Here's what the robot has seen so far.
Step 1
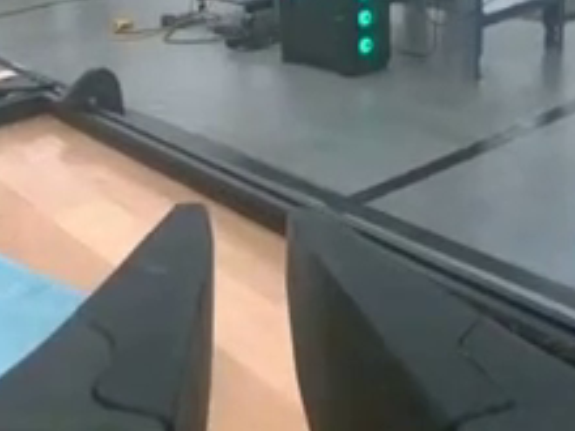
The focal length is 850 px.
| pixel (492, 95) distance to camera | 10.8 ft |
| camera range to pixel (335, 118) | 10.4 ft |
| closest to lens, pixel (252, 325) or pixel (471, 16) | pixel (252, 325) |
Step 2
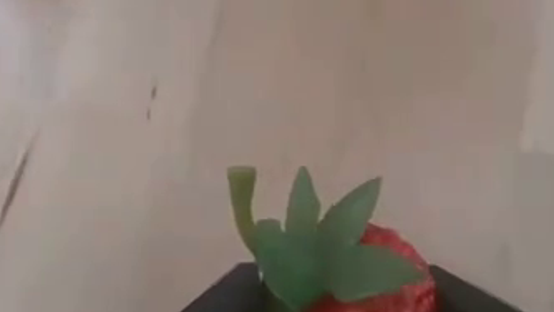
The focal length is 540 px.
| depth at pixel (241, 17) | 0.6 ft |
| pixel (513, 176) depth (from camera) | 0.5 ft |
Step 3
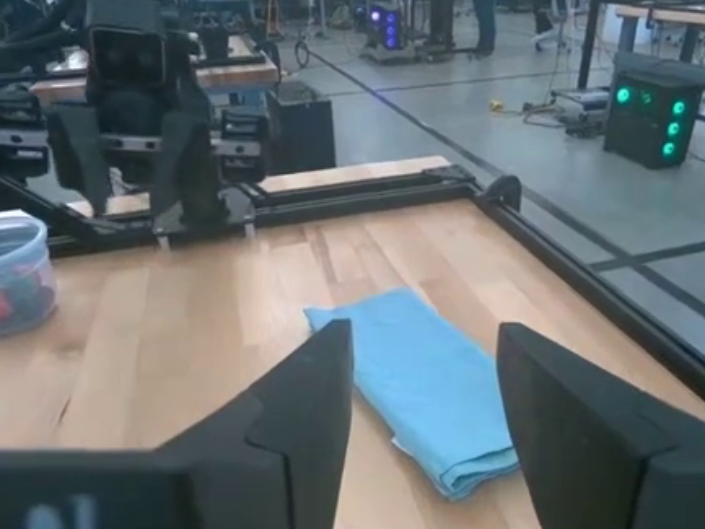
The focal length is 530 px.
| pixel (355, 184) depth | 2.5 ft |
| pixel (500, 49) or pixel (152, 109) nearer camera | pixel (152, 109) |
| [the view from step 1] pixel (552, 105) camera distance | 10.4 ft |
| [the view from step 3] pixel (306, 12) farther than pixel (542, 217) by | 10.0 ft |
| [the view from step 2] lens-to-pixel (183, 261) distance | 0.5 ft |
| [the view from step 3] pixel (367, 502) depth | 1.1 ft |
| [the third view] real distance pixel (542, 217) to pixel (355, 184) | 6.6 ft |
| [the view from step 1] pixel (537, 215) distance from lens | 7.9 ft |
